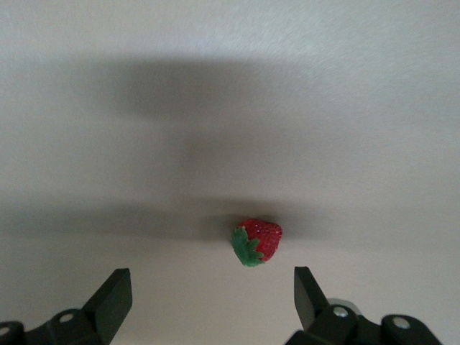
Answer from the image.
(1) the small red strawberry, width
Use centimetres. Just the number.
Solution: 3.2
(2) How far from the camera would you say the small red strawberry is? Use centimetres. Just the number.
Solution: 18.4
